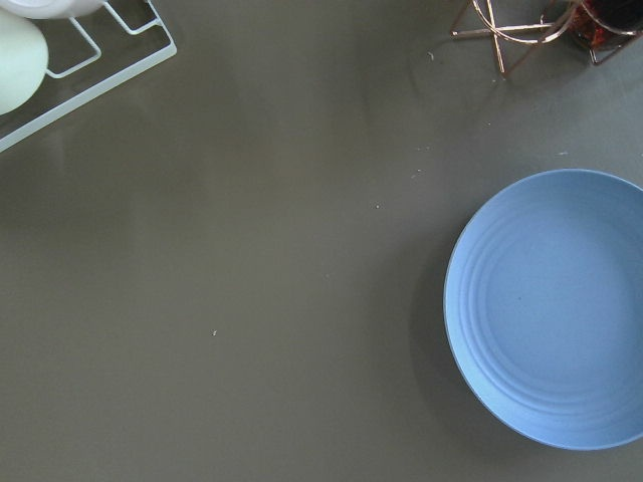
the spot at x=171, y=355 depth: 38 cm.
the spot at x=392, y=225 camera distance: 40 cm.
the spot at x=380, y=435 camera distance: 38 cm.
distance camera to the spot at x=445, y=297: 37 cm.
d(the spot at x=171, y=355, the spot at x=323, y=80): 27 cm.
